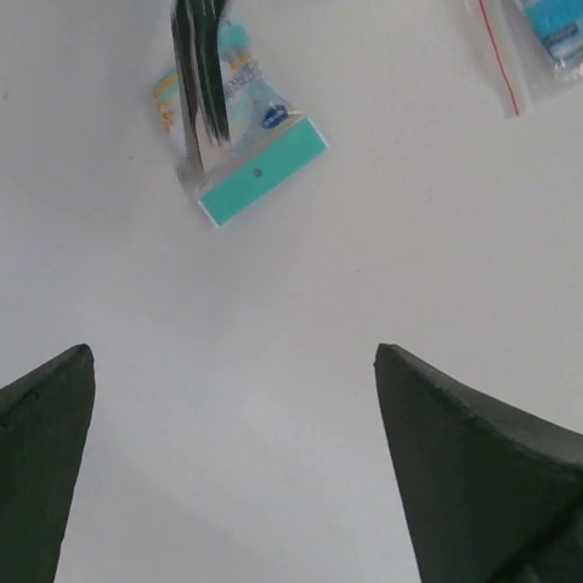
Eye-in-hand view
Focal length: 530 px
end effector to the teal-edged packet at 248,165 axial - 16 centimetres
